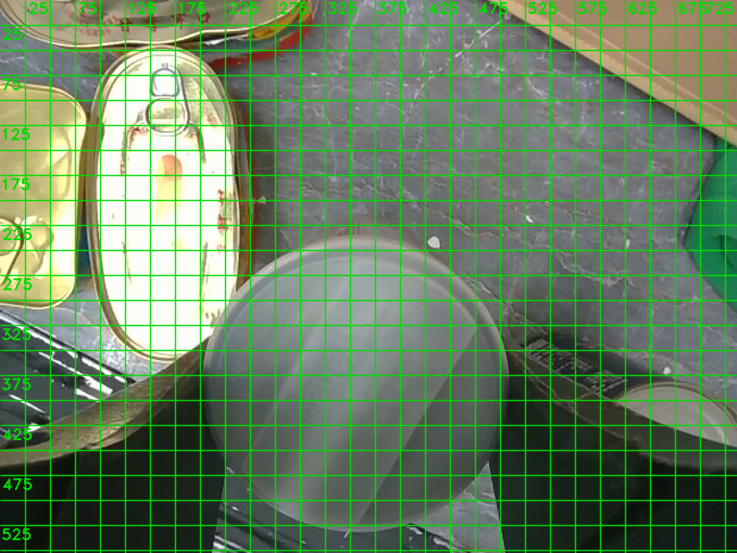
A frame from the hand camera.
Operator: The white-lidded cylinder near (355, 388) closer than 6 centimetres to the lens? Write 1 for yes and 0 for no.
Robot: 0
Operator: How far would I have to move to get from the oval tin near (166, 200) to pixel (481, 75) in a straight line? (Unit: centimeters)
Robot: Straight line: 17.9 centimetres.
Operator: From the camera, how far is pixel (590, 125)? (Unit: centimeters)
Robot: The camera is 29.4 centimetres from pixel (590, 125).
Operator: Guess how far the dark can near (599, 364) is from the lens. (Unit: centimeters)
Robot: Estimated at 23.0 centimetres.
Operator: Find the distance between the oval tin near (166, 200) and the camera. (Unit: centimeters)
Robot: I'd estimate 24.6 centimetres.
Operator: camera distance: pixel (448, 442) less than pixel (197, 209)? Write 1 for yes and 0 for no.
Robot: 1
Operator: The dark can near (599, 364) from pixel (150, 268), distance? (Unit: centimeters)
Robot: About 21.1 centimetres.
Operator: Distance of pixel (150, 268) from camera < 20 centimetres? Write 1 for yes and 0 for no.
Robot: 0
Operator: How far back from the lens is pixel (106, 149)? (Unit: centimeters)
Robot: Maybe 24.2 centimetres.
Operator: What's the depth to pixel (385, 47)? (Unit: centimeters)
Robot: Approximately 28.6 centimetres.
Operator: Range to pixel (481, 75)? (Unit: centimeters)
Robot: It's roughly 28.9 centimetres from the lens.
